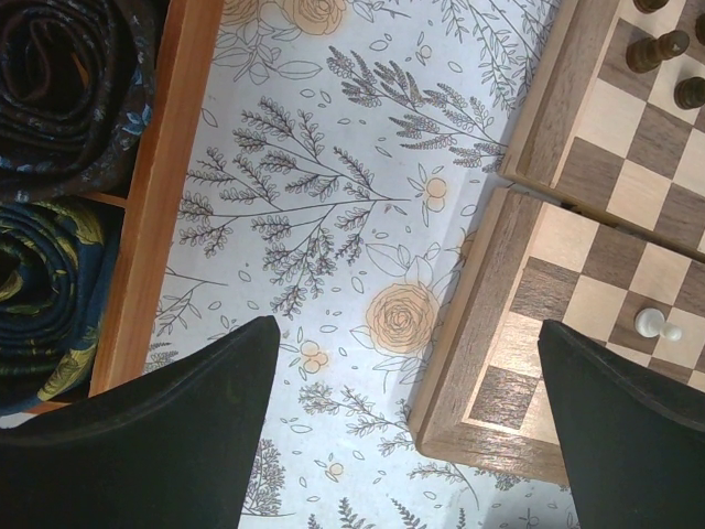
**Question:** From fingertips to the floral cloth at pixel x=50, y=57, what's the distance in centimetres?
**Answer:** 17.2

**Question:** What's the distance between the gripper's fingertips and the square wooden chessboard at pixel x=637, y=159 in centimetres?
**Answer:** 16.4

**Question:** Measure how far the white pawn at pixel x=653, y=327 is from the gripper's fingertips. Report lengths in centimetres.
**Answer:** 16.5

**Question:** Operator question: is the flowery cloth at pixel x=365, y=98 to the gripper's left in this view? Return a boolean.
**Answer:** true

